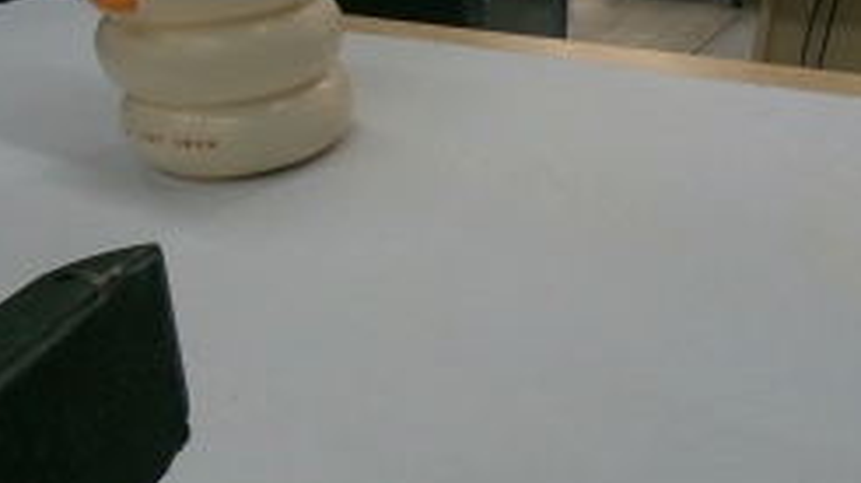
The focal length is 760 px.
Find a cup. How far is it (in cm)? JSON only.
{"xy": [222, 36], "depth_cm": 29.2}
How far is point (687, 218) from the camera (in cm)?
28.8
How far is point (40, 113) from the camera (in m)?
0.407
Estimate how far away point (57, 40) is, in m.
0.526
